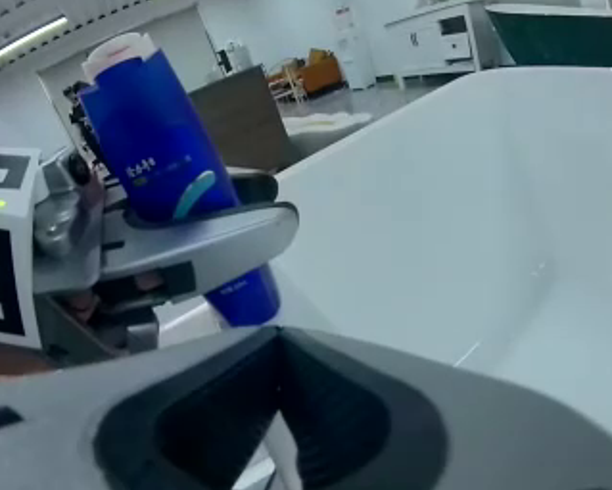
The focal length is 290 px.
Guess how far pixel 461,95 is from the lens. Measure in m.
0.54 m
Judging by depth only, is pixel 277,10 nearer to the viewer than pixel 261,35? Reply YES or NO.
YES
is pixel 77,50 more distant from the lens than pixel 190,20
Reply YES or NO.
NO
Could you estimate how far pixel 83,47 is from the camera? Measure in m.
3.74 m
